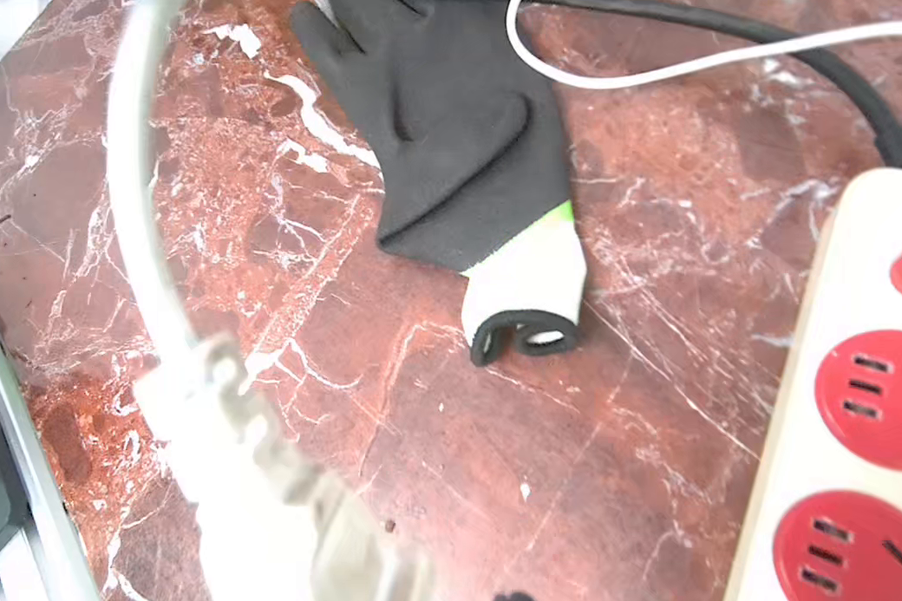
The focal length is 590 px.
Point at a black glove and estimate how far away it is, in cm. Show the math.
Pixel: (455, 115)
Endpoints: (385, 181), (559, 112)
Size in pixels = √((559 - 385)² + (181 - 112)²) = 187 px
True size ≈ 8.2 cm
Depth = focal length × true size / size in pixels = 590 × 8.2 / 187 = 25.9 cm
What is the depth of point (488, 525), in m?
0.22
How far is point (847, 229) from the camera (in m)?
0.18
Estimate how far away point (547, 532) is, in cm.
21.2
